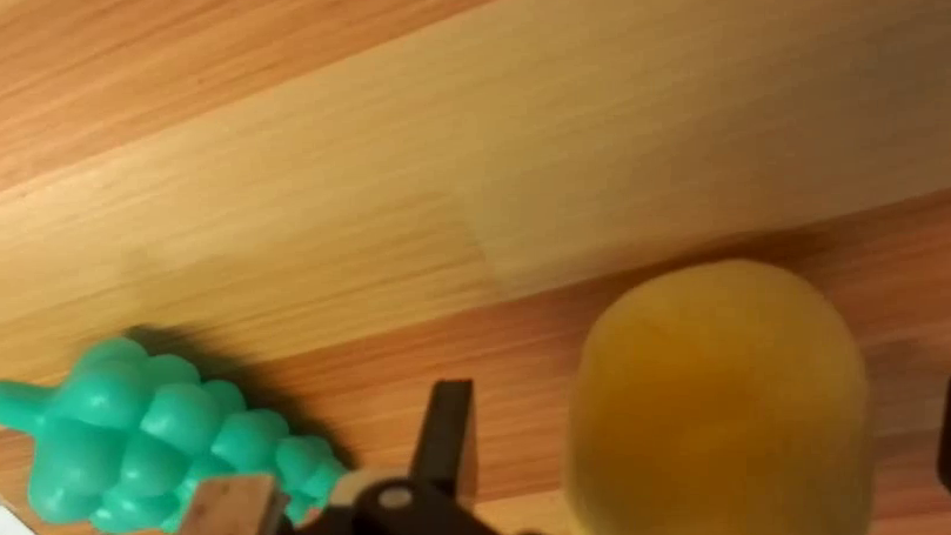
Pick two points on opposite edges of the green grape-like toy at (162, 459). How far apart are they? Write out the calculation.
True size ≈ 4.0 cm
Opposite edges: (160, 355), (164, 530)
Size in the image = sqrt((164 - 160)^2 + (530 - 355)^2) = 175 px
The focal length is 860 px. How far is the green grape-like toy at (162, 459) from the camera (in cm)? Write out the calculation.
Distance from the camera = focal length * true size / size in the image = 860 * 4.0 / 175 = 19.7 cm
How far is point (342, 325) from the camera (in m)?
0.20
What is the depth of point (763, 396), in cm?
14.2
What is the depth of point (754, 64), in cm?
14.9
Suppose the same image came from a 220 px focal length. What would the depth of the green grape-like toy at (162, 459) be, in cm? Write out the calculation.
Distance from the camera = focal length * true size / size in the image = 220 * 4.0 / 175 = 5.0 cm
